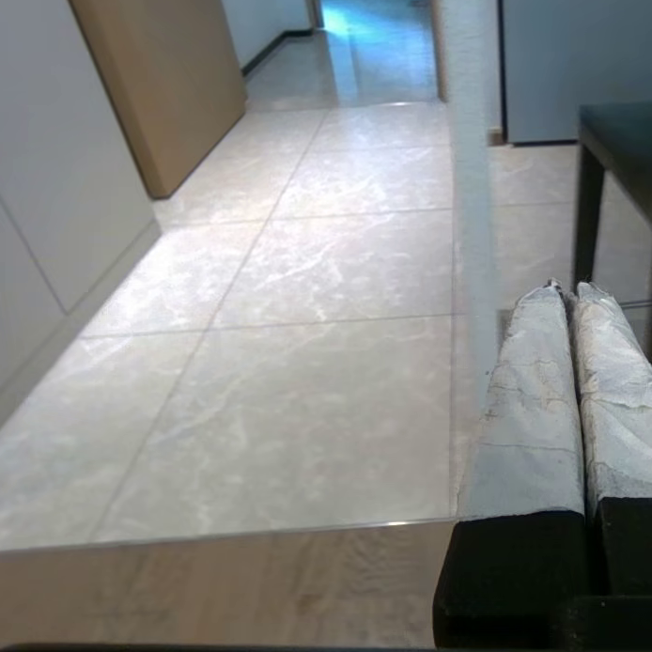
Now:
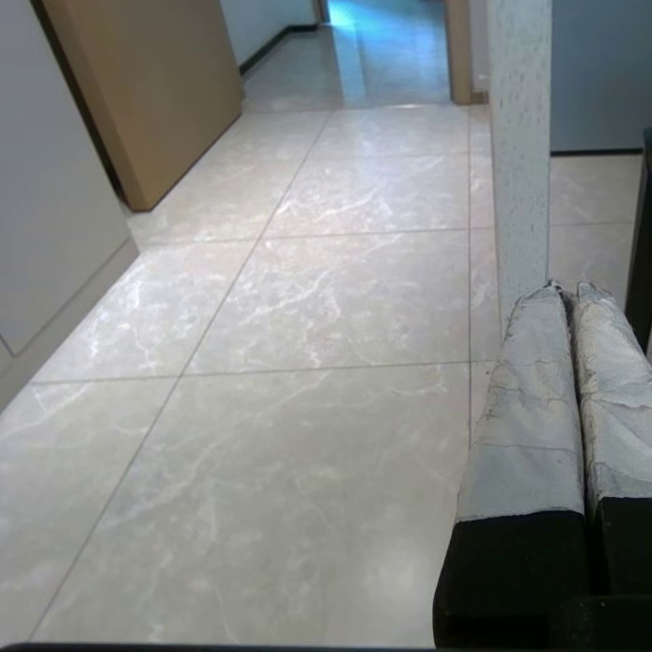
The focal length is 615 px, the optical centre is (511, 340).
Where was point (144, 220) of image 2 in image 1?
[164, 206]
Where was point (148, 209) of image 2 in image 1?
[167, 197]
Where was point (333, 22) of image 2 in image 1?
[327, 27]
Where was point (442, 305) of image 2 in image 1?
[430, 271]
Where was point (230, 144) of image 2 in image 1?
[236, 139]
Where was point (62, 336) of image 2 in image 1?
[102, 300]
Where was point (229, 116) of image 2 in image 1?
[234, 115]
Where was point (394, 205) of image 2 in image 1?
[387, 190]
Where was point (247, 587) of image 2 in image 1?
[273, 480]
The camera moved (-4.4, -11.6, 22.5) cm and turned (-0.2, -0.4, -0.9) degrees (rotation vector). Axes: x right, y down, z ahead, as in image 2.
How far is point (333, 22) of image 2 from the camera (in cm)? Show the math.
Same point in image 1: (327, 27)
Lens distortion: small
Corrected for the turn = (327, 27) rotated by (0.2, 0.4, 0.9) degrees = (336, 22)
Disparity in x = 336 - 333 = 3 px, too small to triangulate
Estimated depth ~ 413.5 cm
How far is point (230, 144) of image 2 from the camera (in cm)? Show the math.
Same point in image 1: (236, 139)
Lens distortion: small
Corrected for the turn = (236, 139) rotated by (0.2, 0.4, 0.9) degrees = (244, 133)
Disparity in x = 244 - 230 = 14 px
Pixels from centre = 244 - 511 = -267 px
Depth = (focal length * move right - pixels from centre * move ahead) / disparity = (615 * (-4.4) - (-267) * 22.5) / 14 = (-2706 - (-6007.5)) / 14 = 3301.5 / 14 = 235.8 cm
